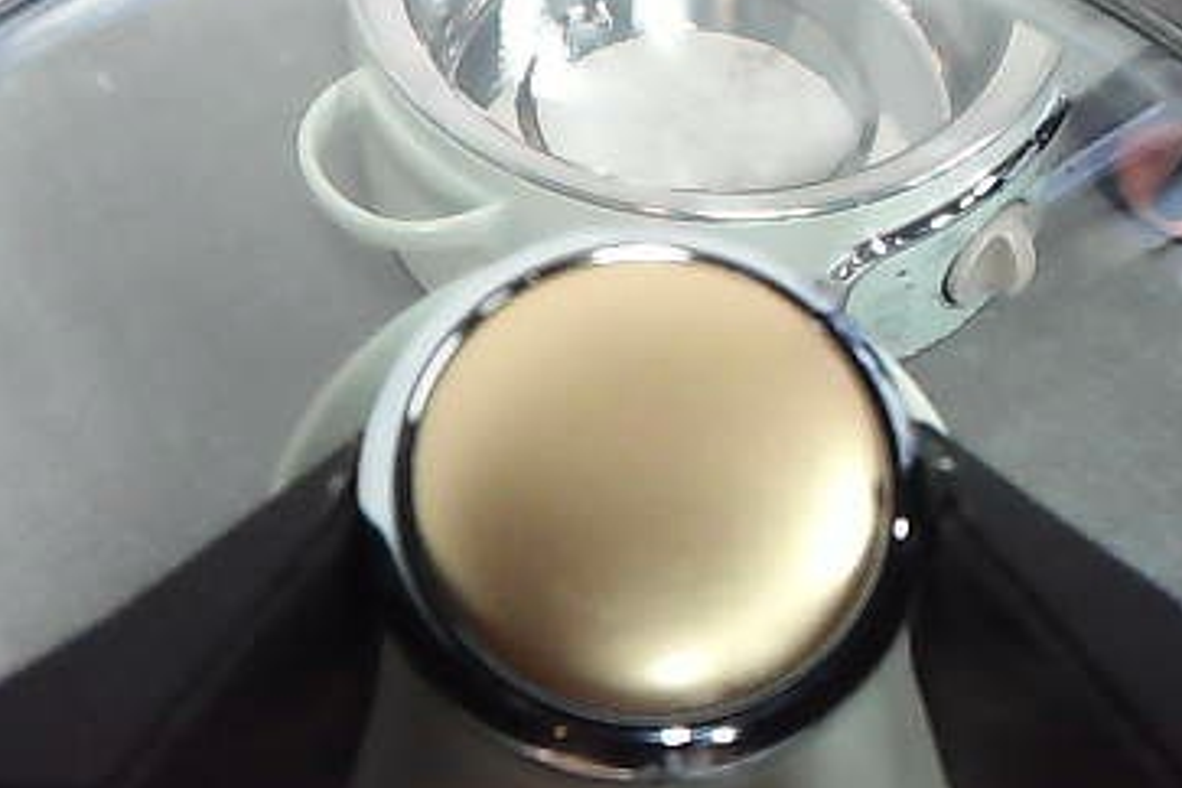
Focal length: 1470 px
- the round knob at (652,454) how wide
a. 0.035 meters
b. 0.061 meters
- a. 0.035 meters
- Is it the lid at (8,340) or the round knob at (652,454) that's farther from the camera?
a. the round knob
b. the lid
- b. the lid
